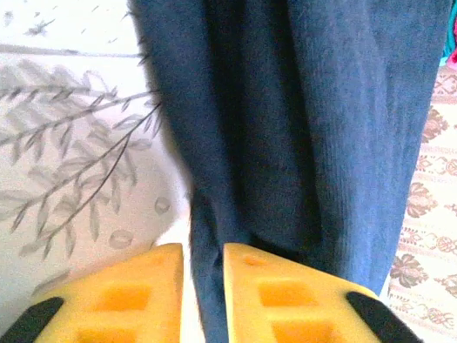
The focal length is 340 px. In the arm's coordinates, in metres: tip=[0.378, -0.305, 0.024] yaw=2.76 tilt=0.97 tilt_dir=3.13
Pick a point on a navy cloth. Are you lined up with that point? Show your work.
Navy cloth: at (295, 37)
Where the gripper would land if lowered straight down: (170, 246)
Gap right in the image ≈ 0.008 m
Gap up in the image ≈ 0.058 m
Image right, in the arm's axes = (cos(yaw), sin(yaw)) = (cos(2.76), sin(2.76)) = (-0.928, 0.372)
Image up, in the arm's axes = (-sin(yaw), cos(yaw)) = (-0.372, -0.928)
Move = gap right × image right + gap up × image up = 0.008 × (-0.928, 0.372) + 0.058 × (-0.372, -0.928) = (-0.029, -0.051) m
Target = tip + move = (0.378, -0.305) + (-0.029, -0.051) = (0.349, -0.356) m
Length of the move = √((-0.029)² + (-0.051)²) = 0.059 m
Lined up (within 0.02 m)? 0.059 ≥ 0.02, so no
